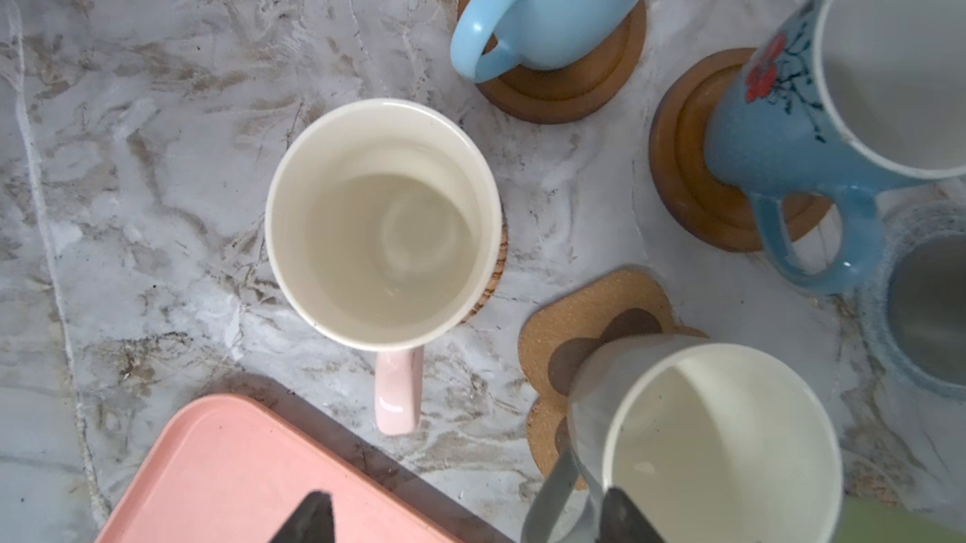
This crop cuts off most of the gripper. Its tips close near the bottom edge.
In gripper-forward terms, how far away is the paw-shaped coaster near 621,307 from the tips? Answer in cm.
approx. 15.8 cm
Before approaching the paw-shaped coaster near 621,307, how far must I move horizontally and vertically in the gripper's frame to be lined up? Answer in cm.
right by 8.5 cm, then down by 5.5 cm
